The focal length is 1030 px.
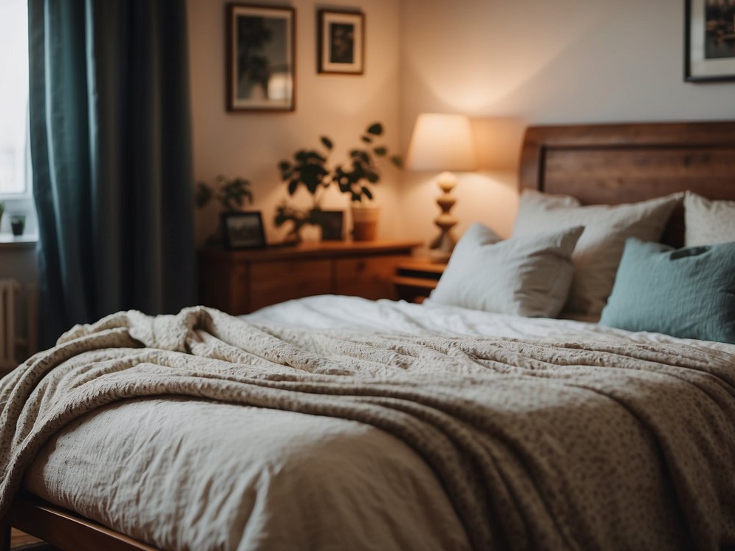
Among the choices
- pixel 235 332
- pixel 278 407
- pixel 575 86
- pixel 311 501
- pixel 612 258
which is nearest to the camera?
pixel 311 501

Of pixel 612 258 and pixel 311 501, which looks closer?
pixel 311 501

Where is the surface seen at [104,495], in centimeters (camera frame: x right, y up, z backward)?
(-59, -49, -231)

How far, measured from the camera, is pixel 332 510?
1840 millimetres

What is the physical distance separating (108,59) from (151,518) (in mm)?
2419

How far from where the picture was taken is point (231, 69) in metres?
4.58

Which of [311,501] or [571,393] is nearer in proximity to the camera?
[311,501]

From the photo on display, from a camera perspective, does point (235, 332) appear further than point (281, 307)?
No

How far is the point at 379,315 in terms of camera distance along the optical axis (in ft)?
11.7

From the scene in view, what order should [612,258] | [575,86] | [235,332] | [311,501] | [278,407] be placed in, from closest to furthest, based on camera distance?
[311,501], [278,407], [235,332], [612,258], [575,86]

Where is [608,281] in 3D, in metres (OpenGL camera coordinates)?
(0.86, -0.02, -3.65)

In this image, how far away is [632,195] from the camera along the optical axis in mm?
4009

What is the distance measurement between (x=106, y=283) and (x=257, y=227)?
0.73m

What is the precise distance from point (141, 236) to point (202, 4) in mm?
1092

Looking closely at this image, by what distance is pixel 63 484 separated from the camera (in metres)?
2.47

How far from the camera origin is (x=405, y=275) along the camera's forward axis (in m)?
4.69

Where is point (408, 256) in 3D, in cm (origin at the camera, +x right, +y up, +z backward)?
(19, 9, -484)

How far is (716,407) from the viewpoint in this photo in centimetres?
236

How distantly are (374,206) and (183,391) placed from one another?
262 cm

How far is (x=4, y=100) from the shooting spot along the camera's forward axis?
417 centimetres

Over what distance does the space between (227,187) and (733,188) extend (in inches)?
82.9

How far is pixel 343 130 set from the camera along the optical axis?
501 cm

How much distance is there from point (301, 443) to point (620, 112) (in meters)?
2.68
